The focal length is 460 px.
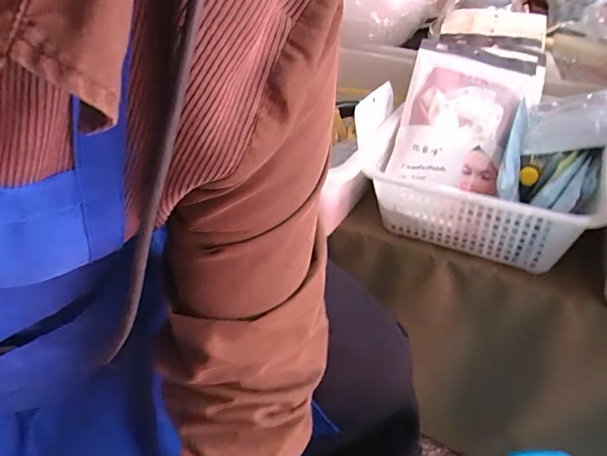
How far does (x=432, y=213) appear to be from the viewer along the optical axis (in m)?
0.583

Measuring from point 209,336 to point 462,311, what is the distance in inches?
17.47

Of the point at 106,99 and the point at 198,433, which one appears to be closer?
the point at 106,99

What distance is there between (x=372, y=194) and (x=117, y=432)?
0.417 m

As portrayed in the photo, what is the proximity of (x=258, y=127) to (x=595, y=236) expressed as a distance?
0.528 m

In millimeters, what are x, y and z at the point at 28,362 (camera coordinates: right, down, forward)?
(-201, 98, 333)

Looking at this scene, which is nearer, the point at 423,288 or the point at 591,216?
the point at 591,216

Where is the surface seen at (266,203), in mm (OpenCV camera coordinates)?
(-19, -12, 231)

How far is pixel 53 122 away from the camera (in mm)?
175

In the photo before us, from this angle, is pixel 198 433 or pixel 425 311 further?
pixel 425 311

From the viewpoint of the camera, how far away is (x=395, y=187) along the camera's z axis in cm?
59.5

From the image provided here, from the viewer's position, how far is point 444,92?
0.662 m

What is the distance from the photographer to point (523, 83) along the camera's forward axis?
692mm

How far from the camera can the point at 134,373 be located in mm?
430

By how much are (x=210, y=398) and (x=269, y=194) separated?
142mm

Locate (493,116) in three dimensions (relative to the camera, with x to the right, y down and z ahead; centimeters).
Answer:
(27.2, -16.0, 65.3)

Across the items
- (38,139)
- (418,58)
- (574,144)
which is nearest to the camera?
(38,139)

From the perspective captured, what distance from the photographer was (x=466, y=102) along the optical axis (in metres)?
0.660

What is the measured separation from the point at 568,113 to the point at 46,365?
2.286 ft

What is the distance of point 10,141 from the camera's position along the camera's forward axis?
0.563 feet

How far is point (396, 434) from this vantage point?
0.484m

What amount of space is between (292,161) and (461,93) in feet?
1.702

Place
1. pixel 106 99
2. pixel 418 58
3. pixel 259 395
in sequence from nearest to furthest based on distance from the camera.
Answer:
pixel 106 99, pixel 259 395, pixel 418 58
